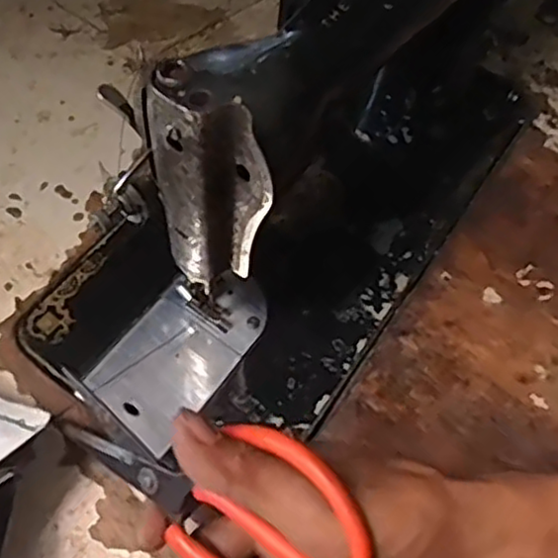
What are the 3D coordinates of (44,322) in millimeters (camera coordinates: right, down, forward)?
(-138, 23, 416)

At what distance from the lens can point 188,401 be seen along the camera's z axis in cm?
39.8

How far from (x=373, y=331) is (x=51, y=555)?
207 millimetres

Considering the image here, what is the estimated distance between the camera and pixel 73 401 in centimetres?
39.7

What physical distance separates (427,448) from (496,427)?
1.64 inches

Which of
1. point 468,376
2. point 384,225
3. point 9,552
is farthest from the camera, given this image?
point 384,225

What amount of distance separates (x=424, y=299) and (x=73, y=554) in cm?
24.0

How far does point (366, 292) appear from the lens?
43.8 centimetres

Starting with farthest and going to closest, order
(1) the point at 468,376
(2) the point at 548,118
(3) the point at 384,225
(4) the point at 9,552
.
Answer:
(2) the point at 548,118, (3) the point at 384,225, (1) the point at 468,376, (4) the point at 9,552

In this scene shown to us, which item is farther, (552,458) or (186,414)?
(552,458)

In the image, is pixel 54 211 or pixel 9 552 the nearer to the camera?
pixel 9 552

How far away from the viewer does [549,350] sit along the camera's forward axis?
42.4 cm

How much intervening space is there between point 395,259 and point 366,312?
0.044 metres

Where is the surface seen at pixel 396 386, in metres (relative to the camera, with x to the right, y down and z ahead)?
(0.068, 0.060, 0.410)

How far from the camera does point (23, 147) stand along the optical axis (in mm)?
475

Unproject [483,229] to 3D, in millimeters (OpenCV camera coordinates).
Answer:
(139, -35, 465)

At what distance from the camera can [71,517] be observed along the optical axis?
1.219 ft

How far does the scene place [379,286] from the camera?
441 millimetres

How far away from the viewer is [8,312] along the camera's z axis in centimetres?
42.0

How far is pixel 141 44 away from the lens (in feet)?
1.716

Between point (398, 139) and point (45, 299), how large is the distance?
10.18 inches

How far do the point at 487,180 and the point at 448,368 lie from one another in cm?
14.7

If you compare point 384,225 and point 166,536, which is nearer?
point 166,536
